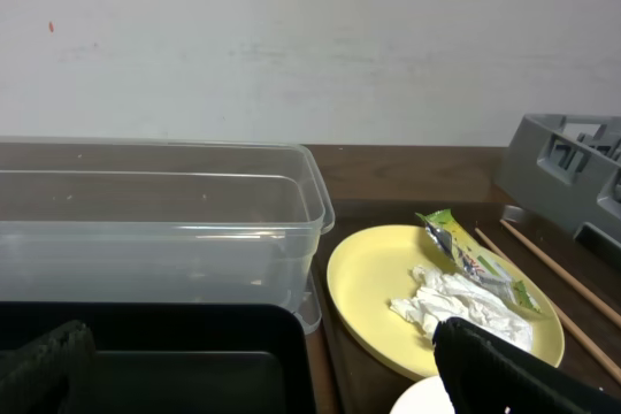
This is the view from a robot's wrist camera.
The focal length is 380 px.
Question: In this image, is the dark brown serving tray at (370,385) less than 30 centimeters from the tips of the fingers?
A. No B. Yes
Answer: B. Yes

Question: In this image, is the plate at (376,257) less than 59 centimeters from the tips of the fingers?
A. Yes B. No
Answer: A. Yes

